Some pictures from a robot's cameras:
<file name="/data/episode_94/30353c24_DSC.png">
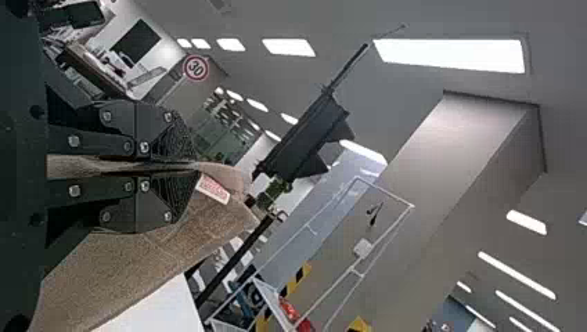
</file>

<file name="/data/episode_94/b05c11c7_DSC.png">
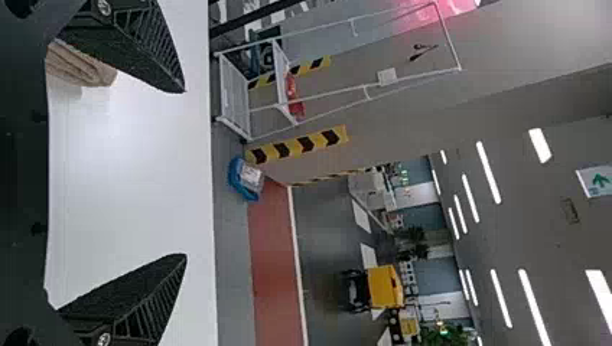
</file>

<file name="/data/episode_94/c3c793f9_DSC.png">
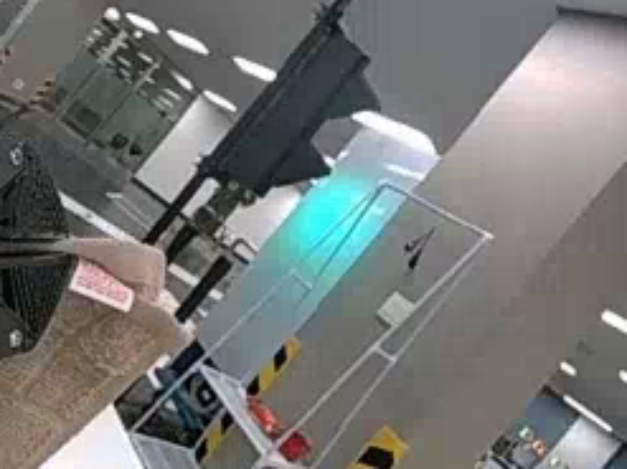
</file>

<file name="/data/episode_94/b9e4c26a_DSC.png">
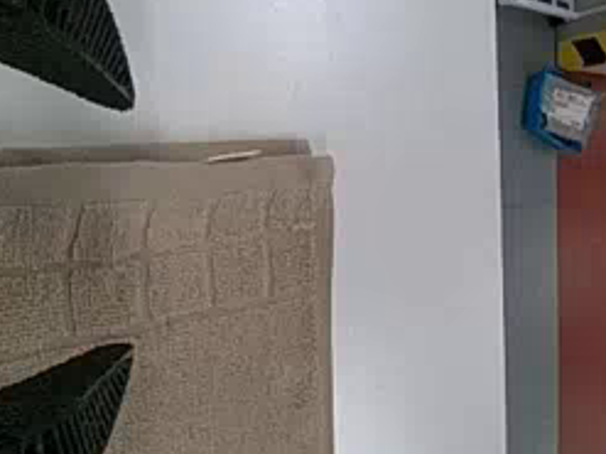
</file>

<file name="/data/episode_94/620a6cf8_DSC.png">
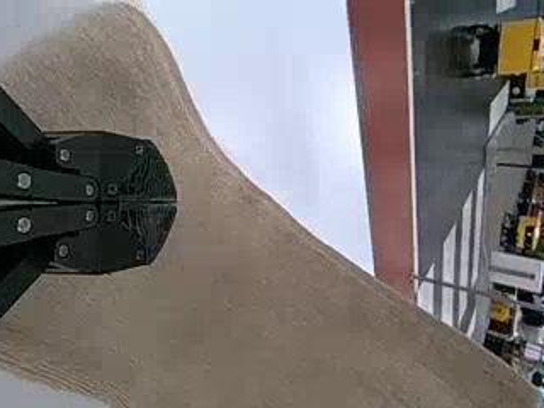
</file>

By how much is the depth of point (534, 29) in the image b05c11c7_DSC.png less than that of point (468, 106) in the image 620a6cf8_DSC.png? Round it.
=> 2.5m
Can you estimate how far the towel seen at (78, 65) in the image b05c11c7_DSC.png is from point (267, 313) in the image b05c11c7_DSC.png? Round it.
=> approx. 2.3m
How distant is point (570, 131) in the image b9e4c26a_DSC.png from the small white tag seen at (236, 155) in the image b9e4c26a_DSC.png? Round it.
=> approx. 1.8m
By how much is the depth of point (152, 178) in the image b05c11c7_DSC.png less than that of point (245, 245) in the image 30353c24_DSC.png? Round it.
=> 1.8m
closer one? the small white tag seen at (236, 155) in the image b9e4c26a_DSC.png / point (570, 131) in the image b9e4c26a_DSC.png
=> the small white tag seen at (236, 155) in the image b9e4c26a_DSC.png
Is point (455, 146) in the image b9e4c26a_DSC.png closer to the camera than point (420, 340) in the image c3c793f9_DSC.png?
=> yes
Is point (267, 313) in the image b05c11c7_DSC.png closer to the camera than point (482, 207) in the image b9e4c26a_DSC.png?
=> no
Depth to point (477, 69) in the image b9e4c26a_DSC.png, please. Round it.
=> approx. 0.4m
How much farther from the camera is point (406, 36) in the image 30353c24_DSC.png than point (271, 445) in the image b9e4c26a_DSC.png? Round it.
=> 2.3m
